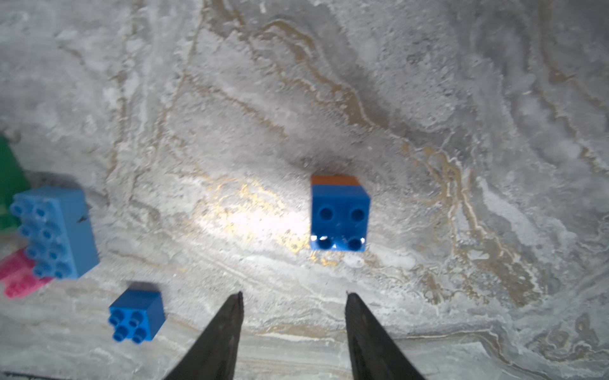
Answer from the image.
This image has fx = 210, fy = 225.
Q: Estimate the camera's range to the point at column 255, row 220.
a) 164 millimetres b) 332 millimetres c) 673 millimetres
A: a)
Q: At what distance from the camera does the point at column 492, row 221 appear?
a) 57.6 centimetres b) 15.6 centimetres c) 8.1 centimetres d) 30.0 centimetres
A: b)
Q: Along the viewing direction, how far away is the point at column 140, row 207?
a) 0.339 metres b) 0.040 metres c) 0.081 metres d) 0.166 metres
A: d)
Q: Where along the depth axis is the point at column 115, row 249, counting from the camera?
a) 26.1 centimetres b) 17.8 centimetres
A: b)
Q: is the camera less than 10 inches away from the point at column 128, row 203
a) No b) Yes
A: b)
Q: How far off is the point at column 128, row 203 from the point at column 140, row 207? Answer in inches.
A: 0.4 inches
